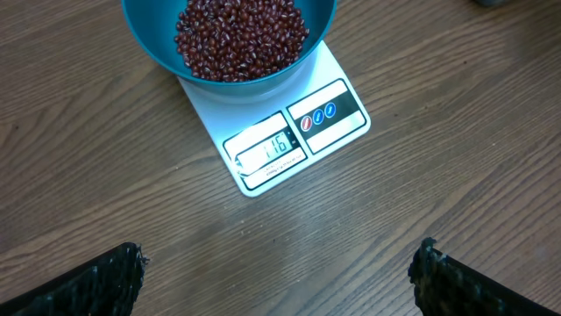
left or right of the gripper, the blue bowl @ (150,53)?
left
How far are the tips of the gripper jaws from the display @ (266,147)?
19.6 cm
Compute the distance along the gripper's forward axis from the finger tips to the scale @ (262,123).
20.2 cm
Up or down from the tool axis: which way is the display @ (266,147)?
down
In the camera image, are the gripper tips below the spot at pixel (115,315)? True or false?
false
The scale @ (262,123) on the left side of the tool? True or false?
true
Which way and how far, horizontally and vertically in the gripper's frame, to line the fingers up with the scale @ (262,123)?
left by 1.9 cm, down by 2.2 cm
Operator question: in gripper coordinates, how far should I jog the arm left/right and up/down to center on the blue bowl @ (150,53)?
left by 9.6 cm, up by 5.0 cm
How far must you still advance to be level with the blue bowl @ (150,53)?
14.9 cm
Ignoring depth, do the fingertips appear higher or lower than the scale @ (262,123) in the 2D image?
lower
